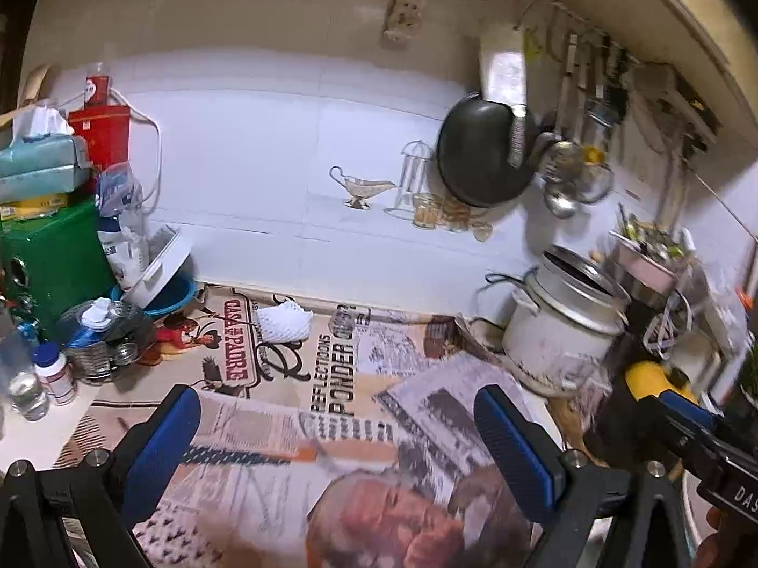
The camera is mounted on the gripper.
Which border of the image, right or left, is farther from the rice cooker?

left

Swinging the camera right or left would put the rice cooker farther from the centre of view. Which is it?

left

